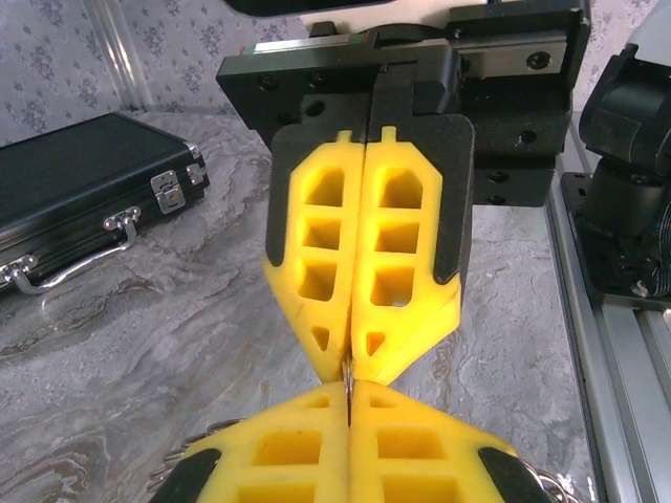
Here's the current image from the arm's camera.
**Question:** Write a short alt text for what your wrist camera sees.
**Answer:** Two robot grippers with yellow fingers meet tip to tip above a grey marbled surface, with a black case to the left.

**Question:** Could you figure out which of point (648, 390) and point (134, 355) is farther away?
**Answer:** point (134, 355)

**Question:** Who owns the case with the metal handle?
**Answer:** I can't tell who owns it from this photo.

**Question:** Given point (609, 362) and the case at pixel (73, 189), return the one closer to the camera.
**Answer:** point (609, 362)

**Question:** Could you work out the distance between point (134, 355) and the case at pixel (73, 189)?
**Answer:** 17.3 cm

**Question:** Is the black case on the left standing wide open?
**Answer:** No, it's closed.

